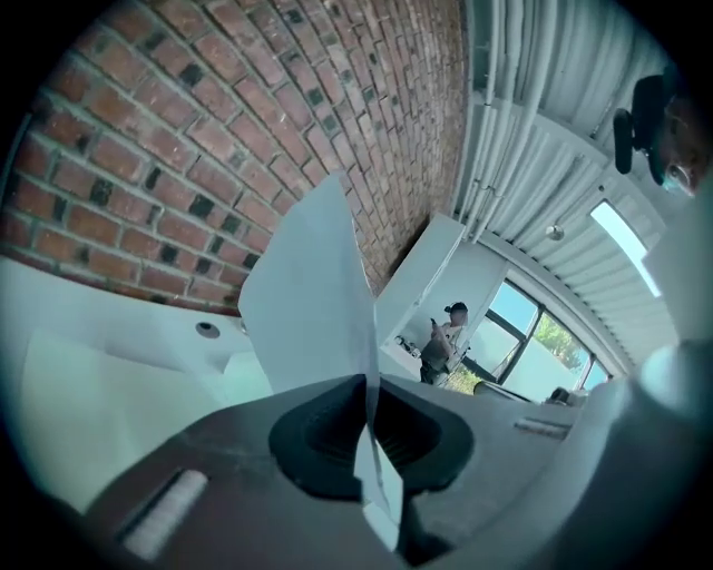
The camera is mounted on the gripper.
**Could you check which is nearer to the camera, the spot at (264, 193) or the spot at (231, 304)?**
spot at (264, 193)

**Say which is nearer to the lens: the spot at (445, 376) or the spot at (461, 176).**
spot at (461, 176)

**Which object has the greater depth, the spot at (362, 148) or the spot at (447, 203)?**
spot at (447, 203)

**From this vantage point, how far off is the spot at (443, 241)? I need it in inches. No need to be exact. Number only.**
46

